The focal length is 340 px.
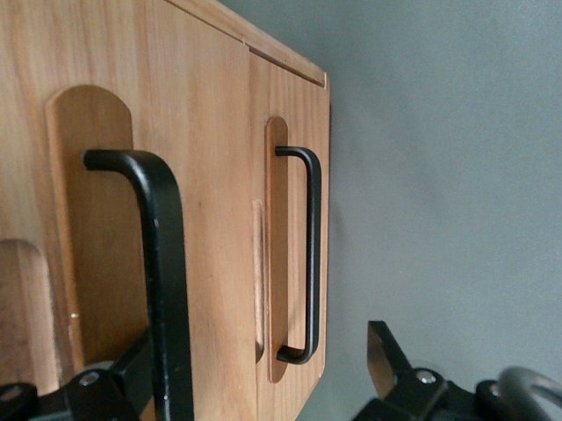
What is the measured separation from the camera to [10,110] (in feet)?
0.32

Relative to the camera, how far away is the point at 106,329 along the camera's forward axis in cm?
12.4

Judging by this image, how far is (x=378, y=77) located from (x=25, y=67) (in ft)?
0.99

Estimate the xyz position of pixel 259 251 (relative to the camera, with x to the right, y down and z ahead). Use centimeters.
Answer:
(-1.7, 2.7, 22.5)

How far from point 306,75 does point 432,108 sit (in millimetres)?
124

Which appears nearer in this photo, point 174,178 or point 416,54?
point 174,178

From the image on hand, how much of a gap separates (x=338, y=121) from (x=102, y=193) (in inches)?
11.06

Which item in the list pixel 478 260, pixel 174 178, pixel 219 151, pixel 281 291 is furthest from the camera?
pixel 478 260

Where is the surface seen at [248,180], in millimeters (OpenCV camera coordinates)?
(-22, -19, 209)

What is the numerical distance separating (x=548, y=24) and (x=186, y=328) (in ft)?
1.13

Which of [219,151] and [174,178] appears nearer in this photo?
[174,178]

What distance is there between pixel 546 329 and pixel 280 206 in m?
0.27

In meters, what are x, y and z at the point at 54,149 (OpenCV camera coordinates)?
(-0.073, -0.019, 0.106)

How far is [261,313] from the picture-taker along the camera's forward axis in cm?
22.9

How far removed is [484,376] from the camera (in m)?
0.33

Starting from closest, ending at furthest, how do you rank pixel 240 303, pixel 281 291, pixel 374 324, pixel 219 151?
1. pixel 374 324
2. pixel 219 151
3. pixel 240 303
4. pixel 281 291

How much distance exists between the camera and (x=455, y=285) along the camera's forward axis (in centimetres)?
33.2

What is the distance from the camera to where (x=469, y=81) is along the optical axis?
0.979 ft

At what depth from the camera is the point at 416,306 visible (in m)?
0.35

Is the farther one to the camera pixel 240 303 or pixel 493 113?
pixel 493 113

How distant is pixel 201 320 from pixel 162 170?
95 mm

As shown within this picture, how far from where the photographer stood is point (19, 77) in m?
0.10

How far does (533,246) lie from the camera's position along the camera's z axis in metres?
0.30
